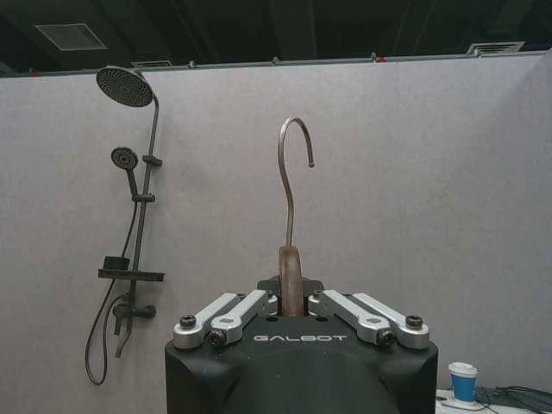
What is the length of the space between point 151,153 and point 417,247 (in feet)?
4.29

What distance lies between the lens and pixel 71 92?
1870mm

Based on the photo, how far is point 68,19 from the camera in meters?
3.59

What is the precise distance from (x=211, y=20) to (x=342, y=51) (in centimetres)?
162.2

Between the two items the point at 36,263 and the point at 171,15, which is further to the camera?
the point at 171,15

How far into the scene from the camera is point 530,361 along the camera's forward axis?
50.77 inches

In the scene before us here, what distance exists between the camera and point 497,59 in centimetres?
131.8

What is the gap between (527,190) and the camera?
1409 millimetres

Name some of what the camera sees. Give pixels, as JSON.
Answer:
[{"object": "smooth brown wooden hanger", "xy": [291, 280]}]

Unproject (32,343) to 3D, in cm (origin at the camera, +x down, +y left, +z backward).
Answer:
(64.8, 115.7, -160.7)

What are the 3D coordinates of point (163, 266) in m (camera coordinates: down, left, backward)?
(0.268, 0.514, -1.589)

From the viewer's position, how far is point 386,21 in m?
3.69

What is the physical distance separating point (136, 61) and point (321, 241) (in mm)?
3872

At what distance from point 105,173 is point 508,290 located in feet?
6.31

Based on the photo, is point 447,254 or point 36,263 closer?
point 447,254

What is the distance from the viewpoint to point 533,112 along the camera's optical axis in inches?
57.68

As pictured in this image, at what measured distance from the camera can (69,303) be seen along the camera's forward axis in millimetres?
1621

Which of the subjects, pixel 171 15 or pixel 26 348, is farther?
pixel 171 15
